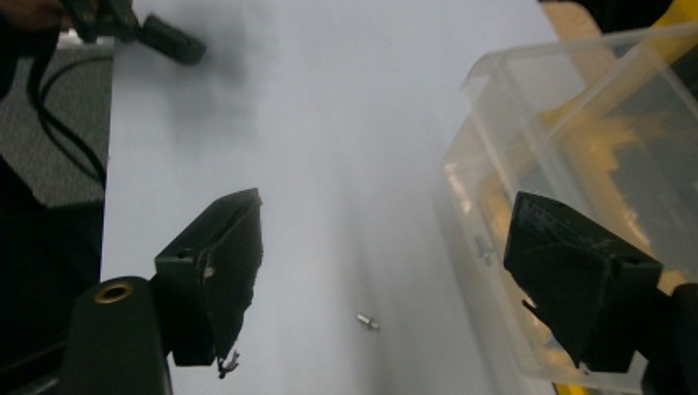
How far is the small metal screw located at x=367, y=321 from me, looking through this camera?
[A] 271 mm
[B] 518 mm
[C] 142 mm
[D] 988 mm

[A] 271 mm

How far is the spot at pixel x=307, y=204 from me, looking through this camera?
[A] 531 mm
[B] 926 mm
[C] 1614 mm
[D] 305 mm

[D] 305 mm

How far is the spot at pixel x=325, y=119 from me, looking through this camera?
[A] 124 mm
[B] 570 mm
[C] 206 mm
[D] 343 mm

[D] 343 mm

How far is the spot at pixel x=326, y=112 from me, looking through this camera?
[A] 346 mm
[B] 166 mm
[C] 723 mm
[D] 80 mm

[A] 346 mm

